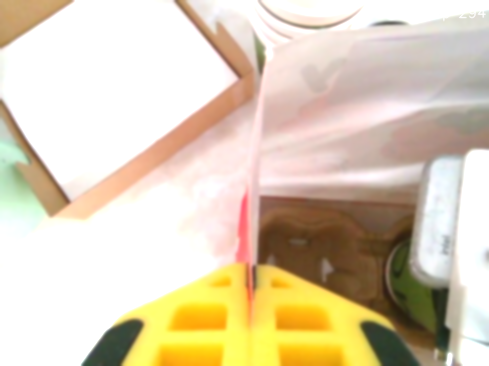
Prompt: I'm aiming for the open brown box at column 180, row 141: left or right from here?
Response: Left.

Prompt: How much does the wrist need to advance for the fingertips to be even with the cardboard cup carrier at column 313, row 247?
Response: ~16 cm.

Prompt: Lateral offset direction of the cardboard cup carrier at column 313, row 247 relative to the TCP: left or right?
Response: Right.

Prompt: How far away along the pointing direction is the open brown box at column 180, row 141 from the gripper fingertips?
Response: ~22 cm.

